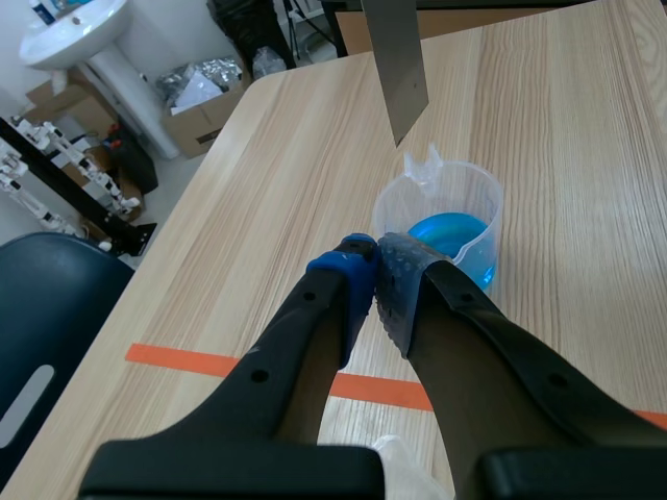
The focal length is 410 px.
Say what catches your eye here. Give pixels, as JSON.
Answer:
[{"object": "plate", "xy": [396, 63]}]

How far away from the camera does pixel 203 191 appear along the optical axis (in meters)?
0.578

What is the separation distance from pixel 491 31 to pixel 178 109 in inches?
75.44

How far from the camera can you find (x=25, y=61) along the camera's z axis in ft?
5.620

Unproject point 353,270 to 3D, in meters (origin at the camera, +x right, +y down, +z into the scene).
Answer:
(0.004, 0.003, 0.105)

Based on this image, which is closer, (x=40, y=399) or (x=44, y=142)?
(x=40, y=399)

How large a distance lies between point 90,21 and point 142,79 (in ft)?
1.181

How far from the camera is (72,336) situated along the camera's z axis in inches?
22.49

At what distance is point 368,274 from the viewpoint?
0.115 meters

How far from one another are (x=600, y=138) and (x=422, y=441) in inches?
12.96

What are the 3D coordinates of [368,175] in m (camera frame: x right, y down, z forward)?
(0.036, -0.095, 0.476)

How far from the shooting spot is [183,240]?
0.524 m

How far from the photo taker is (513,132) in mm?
436

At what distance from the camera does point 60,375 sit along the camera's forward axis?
1.854 ft

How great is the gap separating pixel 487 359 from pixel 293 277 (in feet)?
1.153

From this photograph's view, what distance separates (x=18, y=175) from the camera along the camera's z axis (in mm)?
1473

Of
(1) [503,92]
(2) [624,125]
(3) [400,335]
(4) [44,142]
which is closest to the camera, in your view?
(3) [400,335]

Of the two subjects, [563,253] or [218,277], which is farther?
[218,277]
